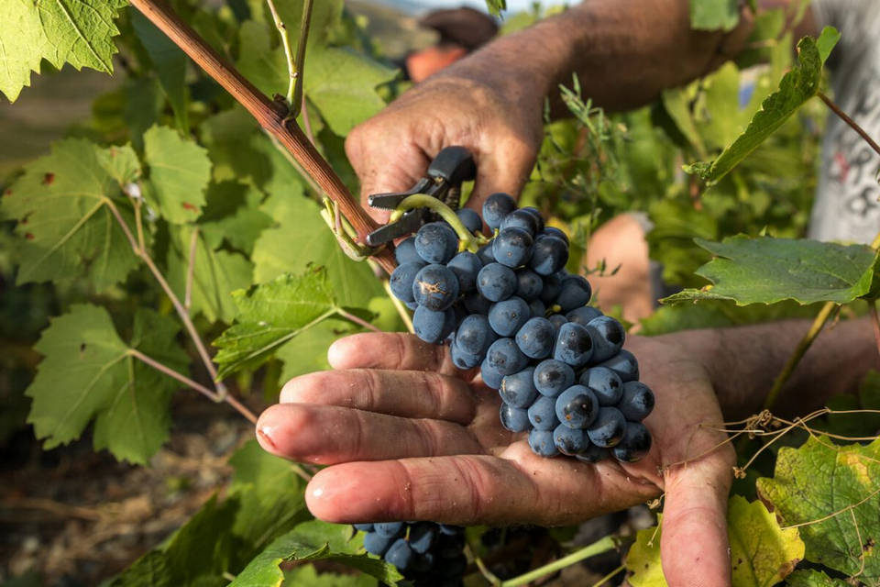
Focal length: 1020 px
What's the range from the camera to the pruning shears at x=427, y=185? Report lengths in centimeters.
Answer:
That's 47.1 centimeters.
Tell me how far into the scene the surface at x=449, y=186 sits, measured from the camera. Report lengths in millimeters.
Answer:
It's about 483 millimeters away.
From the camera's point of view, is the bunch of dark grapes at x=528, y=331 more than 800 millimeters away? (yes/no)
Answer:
No
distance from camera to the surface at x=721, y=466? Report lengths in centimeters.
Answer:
41.2 centimeters.
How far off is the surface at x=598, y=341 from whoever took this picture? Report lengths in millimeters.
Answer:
Close to 416 millimeters.
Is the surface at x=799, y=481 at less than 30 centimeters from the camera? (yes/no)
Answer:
No
